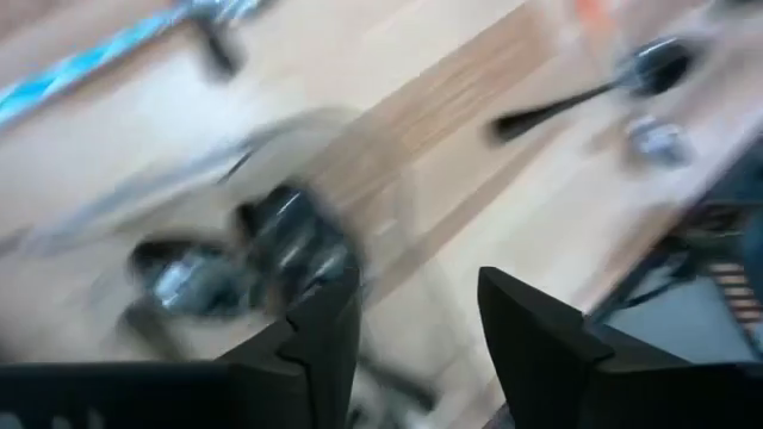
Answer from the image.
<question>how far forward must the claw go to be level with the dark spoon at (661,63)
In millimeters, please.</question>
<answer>Roughly 273 millimeters.</answer>
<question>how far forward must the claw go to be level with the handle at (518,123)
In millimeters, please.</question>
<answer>Roughly 207 millimeters.</answer>
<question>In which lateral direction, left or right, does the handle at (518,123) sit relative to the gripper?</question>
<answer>Right.</answer>
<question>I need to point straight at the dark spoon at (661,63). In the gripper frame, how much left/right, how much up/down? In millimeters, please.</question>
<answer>Right by 235 millimeters, up by 69 millimeters.</answer>
